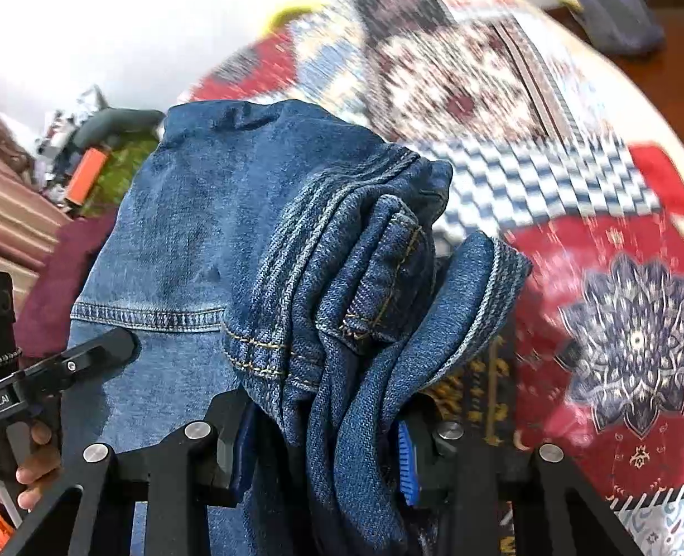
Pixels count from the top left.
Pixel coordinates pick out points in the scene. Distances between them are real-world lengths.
The estimated distance from point 87,306 to point 73,77 is 1927 mm.
The estimated distance from point 71,196 to point 191,72 is 807 mm.
The estimated distance from point 140,87 to point 419,415 is 1863 mm.
The depth of point 191,72 is 1271 mm.
Of point 419,415 and point 140,87, the more remote from the camera is point 140,87.
